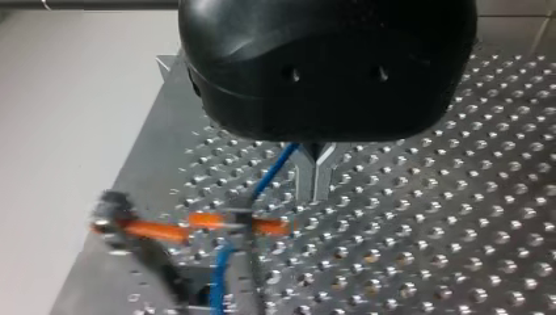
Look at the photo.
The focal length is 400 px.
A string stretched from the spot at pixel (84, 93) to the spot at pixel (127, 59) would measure 70 millimeters.
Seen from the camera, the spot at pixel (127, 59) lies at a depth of 435 millimeters.
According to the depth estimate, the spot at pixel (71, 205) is 296 millimeters from the camera.
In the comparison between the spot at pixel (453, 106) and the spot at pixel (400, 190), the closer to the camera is the spot at pixel (400, 190).
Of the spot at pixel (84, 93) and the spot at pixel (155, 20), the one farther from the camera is the spot at pixel (155, 20).
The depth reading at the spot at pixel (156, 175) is 307 millimeters.
